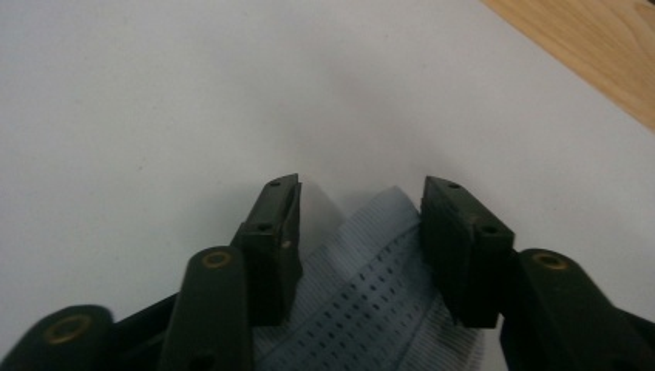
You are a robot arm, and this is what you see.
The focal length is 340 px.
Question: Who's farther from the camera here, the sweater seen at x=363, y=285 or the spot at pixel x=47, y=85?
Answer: spot at pixel x=47, y=85

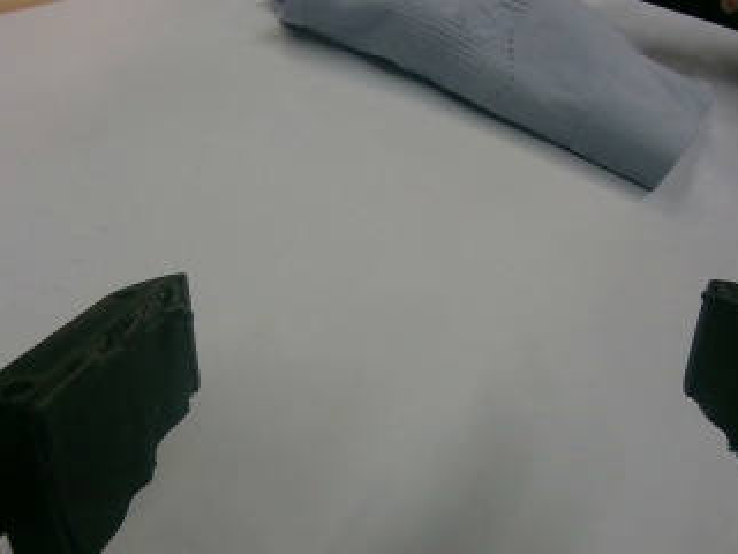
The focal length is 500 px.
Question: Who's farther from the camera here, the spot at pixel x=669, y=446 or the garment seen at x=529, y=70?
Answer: garment seen at x=529, y=70

